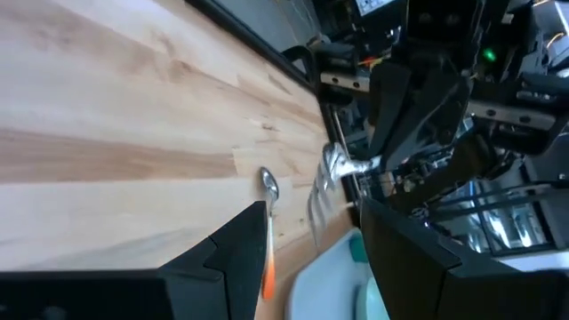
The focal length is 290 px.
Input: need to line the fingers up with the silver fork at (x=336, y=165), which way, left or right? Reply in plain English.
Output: To grasp the silver fork at (x=336, y=165), the jaws have to slide right.
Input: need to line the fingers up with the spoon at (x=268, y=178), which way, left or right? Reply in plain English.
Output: To grasp the spoon at (x=268, y=178), the jaws have to slide left.
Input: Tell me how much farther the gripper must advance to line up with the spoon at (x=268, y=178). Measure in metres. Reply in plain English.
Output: Depth-wise, along the approach, the spoon at (x=268, y=178) lies in front of the fingers by 0.269 m.
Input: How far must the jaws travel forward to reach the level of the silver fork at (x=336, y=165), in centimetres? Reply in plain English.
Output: Projected onto the approach axis, the distance from the fingertips to the silver fork at (x=336, y=165) comes to 4.2 cm.
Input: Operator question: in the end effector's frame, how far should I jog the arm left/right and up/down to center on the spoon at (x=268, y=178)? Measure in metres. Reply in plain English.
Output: The sideways and vertical offset from the gripper's axis to the spoon at (x=268, y=178) is 0.038 m left and 0.100 m down.
